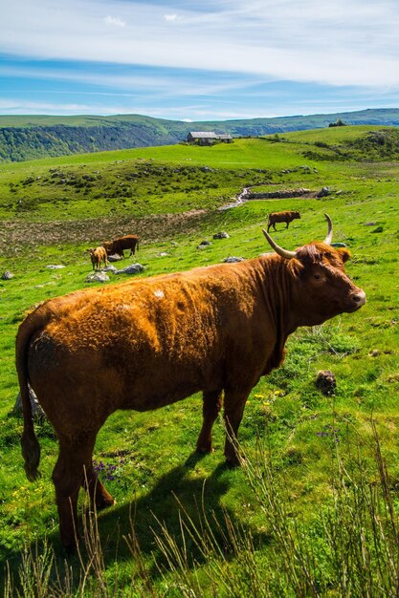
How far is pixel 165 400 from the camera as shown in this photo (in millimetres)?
6078

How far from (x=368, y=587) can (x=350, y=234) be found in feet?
76.1

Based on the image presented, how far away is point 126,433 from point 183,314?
3.86 metres

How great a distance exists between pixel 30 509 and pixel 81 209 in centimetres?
6666

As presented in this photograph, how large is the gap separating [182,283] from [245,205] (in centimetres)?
4929

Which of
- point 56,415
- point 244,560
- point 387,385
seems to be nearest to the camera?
point 244,560

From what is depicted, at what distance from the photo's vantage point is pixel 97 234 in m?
50.0

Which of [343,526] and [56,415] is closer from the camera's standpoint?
[343,526]

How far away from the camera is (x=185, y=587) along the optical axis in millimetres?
2572

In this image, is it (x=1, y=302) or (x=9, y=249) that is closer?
(x=1, y=302)

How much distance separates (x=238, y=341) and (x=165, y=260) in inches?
855

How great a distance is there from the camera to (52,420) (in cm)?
535

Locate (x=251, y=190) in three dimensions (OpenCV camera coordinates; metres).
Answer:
(9.35, -19.65, 71.62)

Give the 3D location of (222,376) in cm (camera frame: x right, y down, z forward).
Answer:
(39, 133, 674)

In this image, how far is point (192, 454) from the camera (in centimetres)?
755

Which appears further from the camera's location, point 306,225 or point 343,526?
point 306,225

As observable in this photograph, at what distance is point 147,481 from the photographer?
23.1ft

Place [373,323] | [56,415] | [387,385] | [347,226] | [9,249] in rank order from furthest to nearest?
[9,249], [347,226], [373,323], [387,385], [56,415]

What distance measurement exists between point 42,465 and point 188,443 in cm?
284

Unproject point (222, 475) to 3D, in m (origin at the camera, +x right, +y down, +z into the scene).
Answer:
(0.40, 3.08, 6.90)

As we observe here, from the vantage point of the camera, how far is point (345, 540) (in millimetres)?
2928

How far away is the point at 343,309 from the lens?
677 centimetres

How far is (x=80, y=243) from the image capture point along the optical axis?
46594 millimetres
